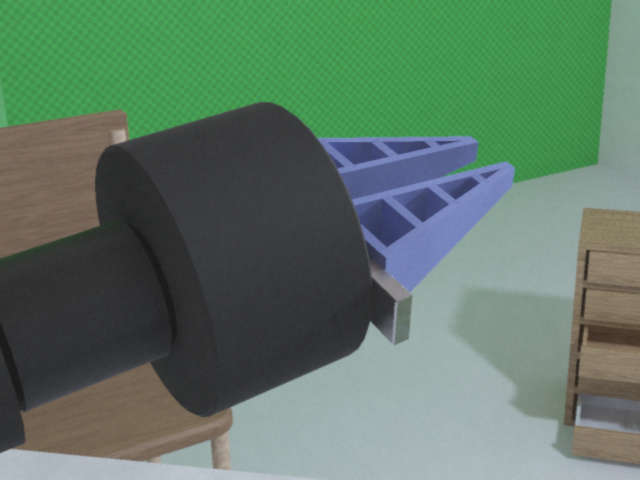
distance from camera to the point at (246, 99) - 3.1 metres
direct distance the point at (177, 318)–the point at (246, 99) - 2.9 metres
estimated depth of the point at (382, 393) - 2.4 metres
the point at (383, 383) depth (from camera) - 2.4 metres
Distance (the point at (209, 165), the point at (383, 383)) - 2.2 metres
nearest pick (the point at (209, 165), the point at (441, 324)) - the point at (209, 165)
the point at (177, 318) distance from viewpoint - 0.3 metres
